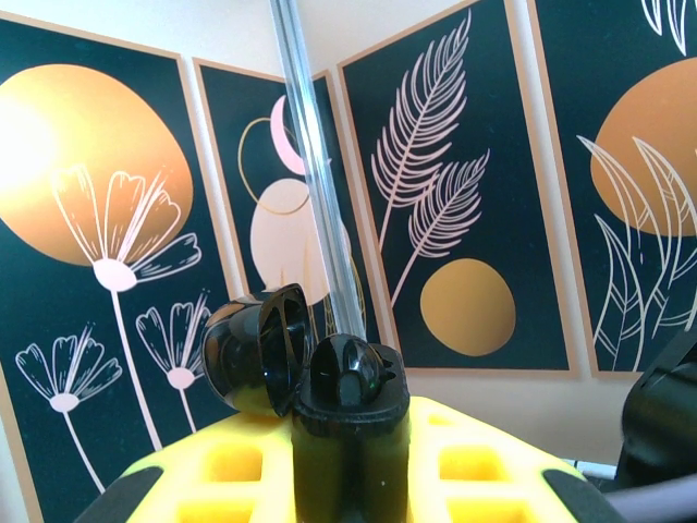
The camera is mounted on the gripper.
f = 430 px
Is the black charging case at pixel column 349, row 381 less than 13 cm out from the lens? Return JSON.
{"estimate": true}
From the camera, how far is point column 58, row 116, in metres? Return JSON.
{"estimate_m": 0.53}
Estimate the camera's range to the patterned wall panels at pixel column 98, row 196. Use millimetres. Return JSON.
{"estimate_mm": 554}
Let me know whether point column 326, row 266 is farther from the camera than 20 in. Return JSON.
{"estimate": true}
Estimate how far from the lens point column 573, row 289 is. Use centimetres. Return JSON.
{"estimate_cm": 67}
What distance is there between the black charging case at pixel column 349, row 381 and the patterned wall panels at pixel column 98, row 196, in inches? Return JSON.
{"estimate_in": 23}
